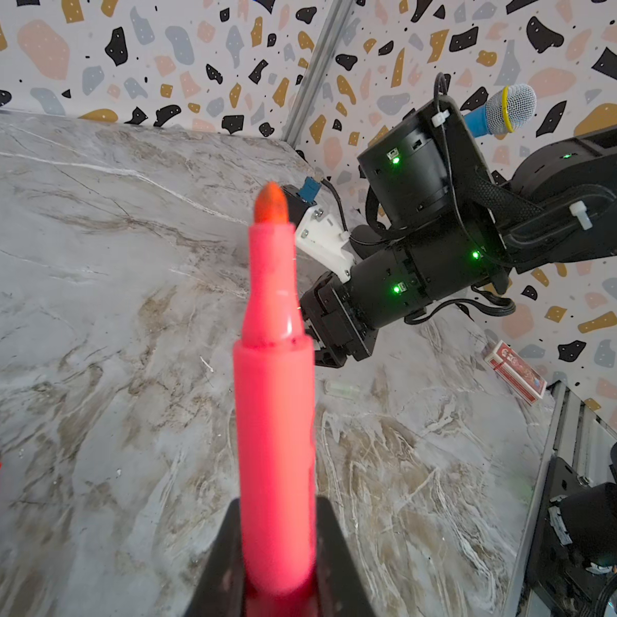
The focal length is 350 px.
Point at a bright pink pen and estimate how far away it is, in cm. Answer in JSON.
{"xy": [272, 350], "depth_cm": 5.8}
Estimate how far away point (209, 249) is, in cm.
42.3
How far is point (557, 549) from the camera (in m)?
0.353
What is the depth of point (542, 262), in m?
0.226
